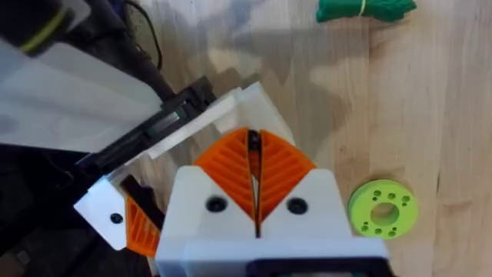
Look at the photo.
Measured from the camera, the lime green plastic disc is 15.6 in away.
